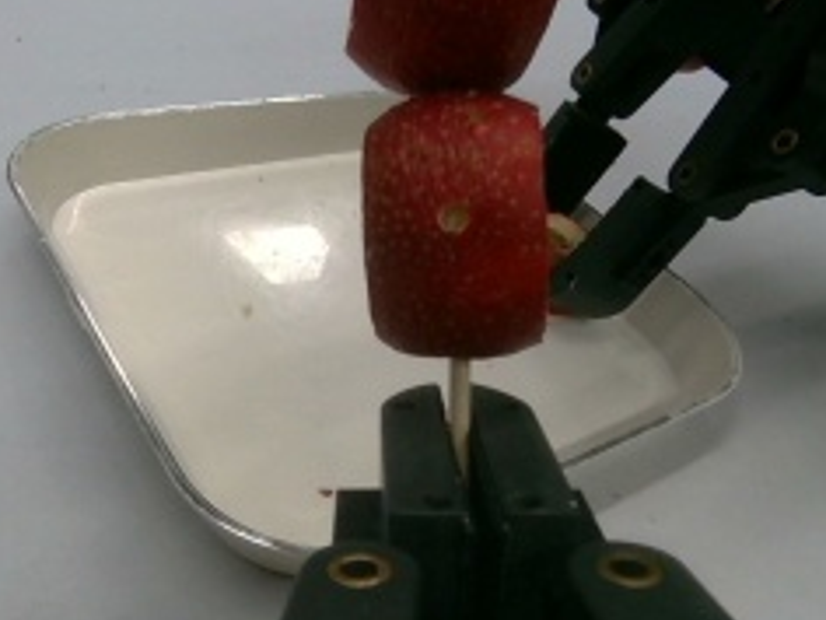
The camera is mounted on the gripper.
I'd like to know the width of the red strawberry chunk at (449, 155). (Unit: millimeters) Best guess: 19 mm.
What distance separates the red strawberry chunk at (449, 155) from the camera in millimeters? 77 mm.
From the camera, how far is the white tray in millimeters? Around 214 mm.
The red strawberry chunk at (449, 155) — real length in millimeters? I make the red strawberry chunk at (449, 155) about 27 mm.
